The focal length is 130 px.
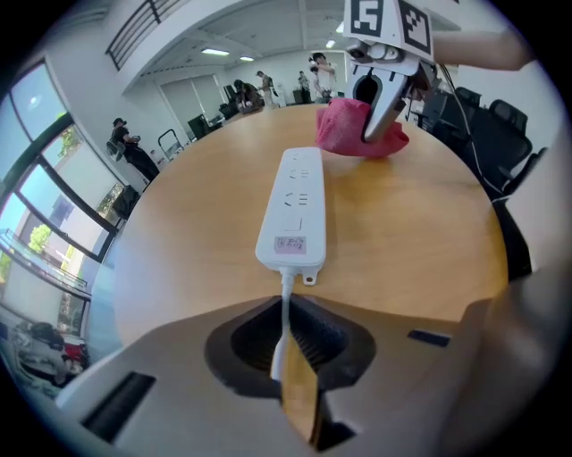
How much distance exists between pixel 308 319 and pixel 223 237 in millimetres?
130

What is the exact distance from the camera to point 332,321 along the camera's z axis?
0.204 ft

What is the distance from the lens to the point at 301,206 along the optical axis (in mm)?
128

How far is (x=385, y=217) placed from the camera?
0.447 feet

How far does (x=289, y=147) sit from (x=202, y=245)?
0.244 meters

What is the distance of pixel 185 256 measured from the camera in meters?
0.153

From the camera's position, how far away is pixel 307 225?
0.394 ft

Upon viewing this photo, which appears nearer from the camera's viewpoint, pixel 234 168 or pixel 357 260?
pixel 357 260

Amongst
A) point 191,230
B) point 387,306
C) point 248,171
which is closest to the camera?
point 387,306

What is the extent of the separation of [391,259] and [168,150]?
12.345 ft

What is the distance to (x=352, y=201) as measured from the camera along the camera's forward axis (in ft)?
0.510

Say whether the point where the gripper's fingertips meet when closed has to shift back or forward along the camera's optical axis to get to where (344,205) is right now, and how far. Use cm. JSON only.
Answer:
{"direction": "forward", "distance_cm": 4.4}

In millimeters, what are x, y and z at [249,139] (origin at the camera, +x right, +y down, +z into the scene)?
(-98, -247, 326)

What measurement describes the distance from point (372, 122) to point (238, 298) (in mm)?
252

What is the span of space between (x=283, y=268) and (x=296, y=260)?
0.52 inches

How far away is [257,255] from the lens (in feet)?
0.373

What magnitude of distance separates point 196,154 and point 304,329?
524mm

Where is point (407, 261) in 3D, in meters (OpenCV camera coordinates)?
(0.121, 0.032, 0.106)

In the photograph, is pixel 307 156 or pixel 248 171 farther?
pixel 248 171

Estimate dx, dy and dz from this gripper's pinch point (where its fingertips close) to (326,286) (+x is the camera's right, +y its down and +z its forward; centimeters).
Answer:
(2.8, -0.2, 0.0)

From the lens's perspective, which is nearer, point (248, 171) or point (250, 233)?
point (250, 233)

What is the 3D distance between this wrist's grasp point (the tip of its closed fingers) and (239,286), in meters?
0.054

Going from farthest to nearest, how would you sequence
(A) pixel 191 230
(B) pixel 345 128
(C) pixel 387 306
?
1. (A) pixel 191 230
2. (B) pixel 345 128
3. (C) pixel 387 306

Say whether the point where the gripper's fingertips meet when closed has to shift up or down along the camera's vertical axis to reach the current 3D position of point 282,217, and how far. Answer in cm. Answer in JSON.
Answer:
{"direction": "up", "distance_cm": 6.4}

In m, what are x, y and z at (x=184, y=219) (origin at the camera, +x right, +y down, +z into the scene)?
(-0.168, -0.017, 0.194)

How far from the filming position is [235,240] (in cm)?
15.2

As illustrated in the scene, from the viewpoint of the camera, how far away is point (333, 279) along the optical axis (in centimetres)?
11.3
